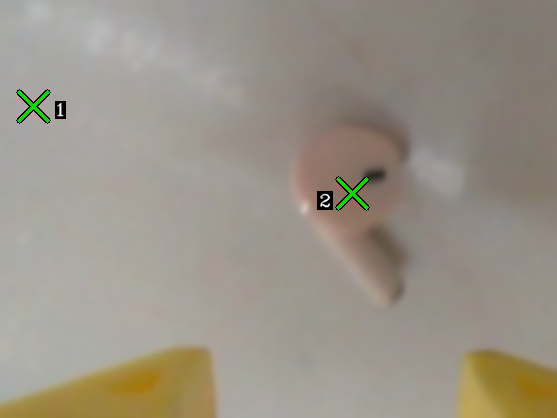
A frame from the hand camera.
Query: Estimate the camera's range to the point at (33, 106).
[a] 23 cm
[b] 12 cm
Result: b
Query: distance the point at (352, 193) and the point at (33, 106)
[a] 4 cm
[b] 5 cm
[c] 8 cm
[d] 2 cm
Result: b
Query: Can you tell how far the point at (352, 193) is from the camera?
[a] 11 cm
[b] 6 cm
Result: a
